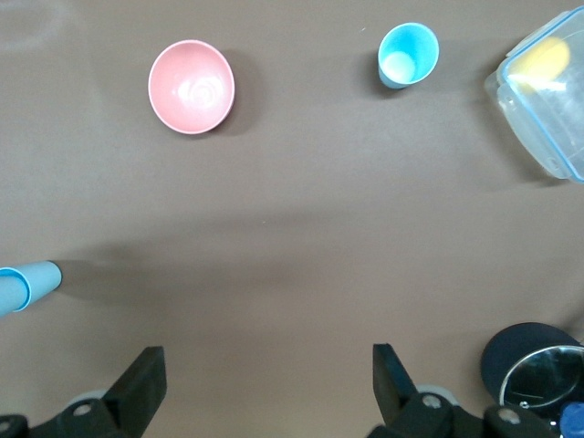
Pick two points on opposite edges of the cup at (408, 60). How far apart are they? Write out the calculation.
True span ≈ 9.0 cm
Edge pixels: (408, 23), (408, 85)
Span in the image = 85 − 23 = 62 px
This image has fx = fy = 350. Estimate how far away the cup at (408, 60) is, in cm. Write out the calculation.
Depth = focal length × true span ÷ span in the image = 350 × 9.0 ÷ 62 = 50.8 cm
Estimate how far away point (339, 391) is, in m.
0.631
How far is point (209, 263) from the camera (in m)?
0.623
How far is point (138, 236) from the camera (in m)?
0.631
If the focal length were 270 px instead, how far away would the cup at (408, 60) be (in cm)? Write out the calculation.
Depth = focal length × true span ÷ span in the image = 270 × 9.0 ÷ 62 = 39.2 cm
